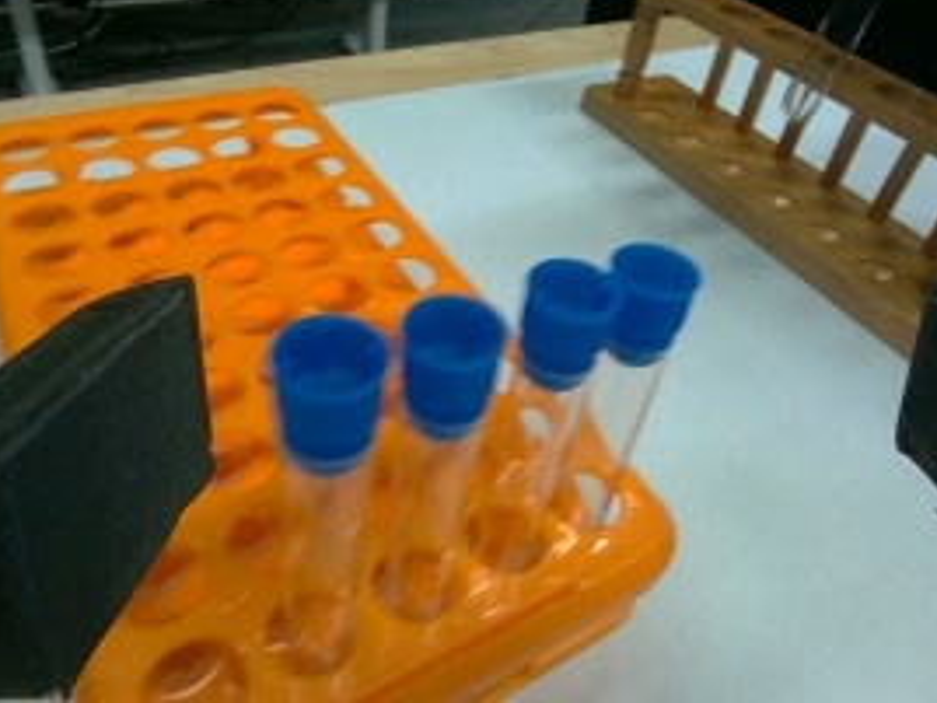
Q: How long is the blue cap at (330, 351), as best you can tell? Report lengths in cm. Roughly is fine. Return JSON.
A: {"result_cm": 2}
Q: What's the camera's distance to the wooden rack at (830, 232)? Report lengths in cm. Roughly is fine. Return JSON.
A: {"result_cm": 35}
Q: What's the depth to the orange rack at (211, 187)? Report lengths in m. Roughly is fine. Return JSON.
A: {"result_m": 0.26}
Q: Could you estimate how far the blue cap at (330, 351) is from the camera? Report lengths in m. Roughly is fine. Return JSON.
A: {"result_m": 0.11}
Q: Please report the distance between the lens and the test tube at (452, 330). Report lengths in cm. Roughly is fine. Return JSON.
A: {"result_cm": 12}
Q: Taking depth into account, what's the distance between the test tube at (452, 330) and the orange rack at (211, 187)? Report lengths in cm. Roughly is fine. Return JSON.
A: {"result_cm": 17}
